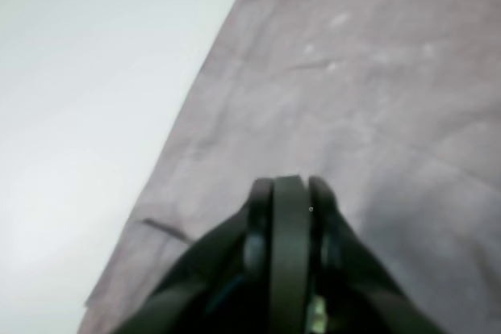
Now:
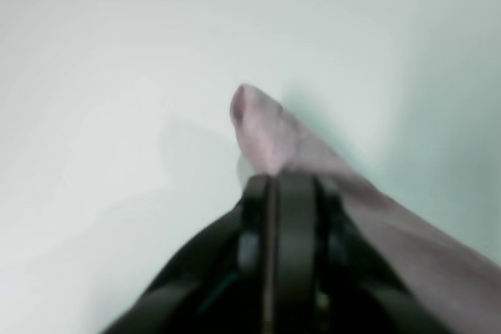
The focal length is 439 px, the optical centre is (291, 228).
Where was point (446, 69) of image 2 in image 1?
out of view
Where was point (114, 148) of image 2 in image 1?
out of view
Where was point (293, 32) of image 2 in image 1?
out of view
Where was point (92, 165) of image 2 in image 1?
out of view
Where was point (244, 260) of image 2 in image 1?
on the gripper
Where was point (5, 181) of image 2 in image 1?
out of view
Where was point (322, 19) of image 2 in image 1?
out of view
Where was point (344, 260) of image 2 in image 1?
on the gripper
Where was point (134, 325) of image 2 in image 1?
on the gripper
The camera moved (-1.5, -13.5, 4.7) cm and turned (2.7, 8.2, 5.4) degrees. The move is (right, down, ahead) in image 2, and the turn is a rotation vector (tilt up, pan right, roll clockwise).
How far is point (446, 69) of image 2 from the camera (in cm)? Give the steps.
Match in image 1: out of view, so can't triangulate
Depth ≈ 18.8 cm
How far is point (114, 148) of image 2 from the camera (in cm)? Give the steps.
Match in image 1: out of view, so can't triangulate
Depth ≈ 15.5 cm
